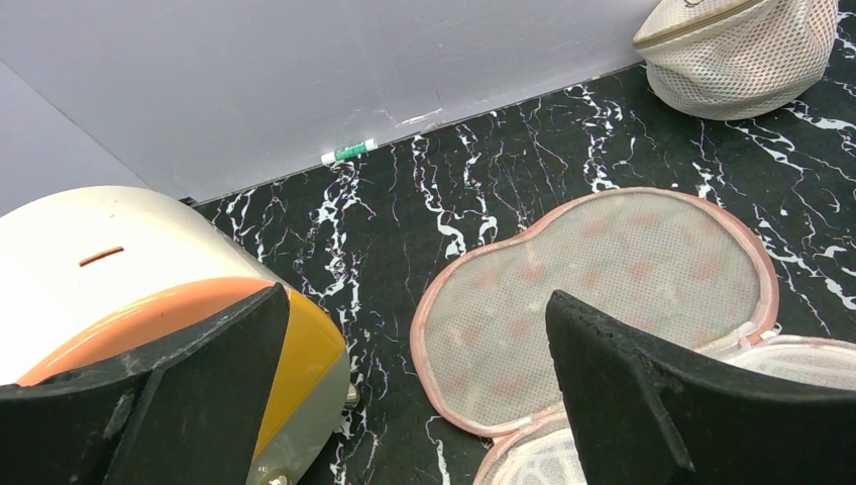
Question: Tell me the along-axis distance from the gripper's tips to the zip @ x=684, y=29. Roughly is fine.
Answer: That'd be 35cm.

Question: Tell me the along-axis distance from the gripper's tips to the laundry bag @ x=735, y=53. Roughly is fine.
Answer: That'd be 33cm.

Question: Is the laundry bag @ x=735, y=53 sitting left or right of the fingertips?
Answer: right

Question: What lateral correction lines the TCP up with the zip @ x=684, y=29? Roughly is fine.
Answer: I'd say 25cm right.

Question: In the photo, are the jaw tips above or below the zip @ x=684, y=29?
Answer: In the photo, the jaw tips are below the zip @ x=684, y=29.

